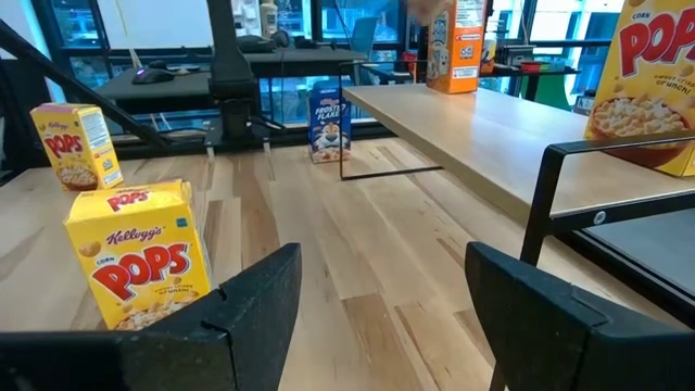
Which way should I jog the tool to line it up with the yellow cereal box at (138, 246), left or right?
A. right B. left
B. left
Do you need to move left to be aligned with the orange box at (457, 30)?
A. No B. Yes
A. No
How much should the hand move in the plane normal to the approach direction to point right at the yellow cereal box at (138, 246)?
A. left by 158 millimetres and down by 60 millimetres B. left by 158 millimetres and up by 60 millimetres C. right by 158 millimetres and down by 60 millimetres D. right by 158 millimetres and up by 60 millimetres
A. left by 158 millimetres and down by 60 millimetres
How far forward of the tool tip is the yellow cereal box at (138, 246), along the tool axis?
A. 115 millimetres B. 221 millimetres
A. 115 millimetres
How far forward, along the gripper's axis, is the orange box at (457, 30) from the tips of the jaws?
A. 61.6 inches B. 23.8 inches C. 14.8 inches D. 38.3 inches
C. 14.8 inches
